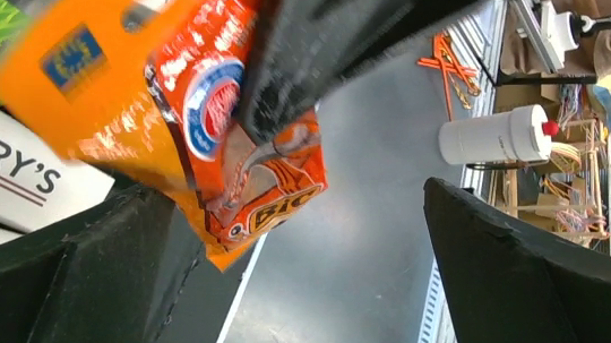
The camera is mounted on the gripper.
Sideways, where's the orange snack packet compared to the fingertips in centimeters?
3.2 cm left
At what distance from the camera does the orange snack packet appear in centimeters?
8.9 cm
